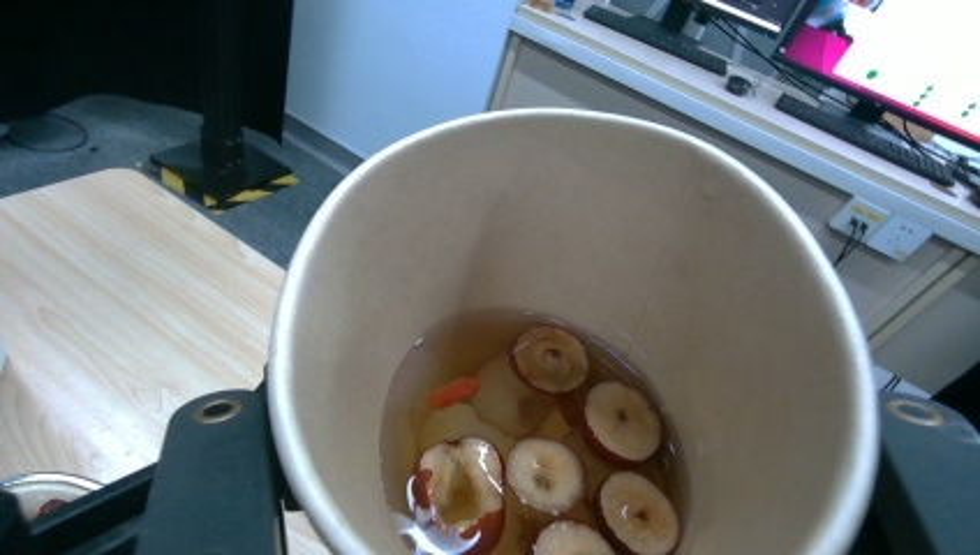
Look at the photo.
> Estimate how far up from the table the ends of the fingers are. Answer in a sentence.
The tool tip's height over the table is 0.328 m.
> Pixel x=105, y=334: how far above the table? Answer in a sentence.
Pixel x=105, y=334 is 0.000 m above the table.
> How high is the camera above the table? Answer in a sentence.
The lens's height over the table is 0.399 m.
